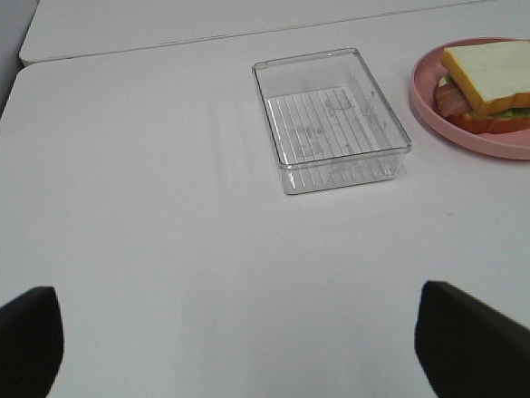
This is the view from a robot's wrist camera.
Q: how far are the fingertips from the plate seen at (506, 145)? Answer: 449 mm
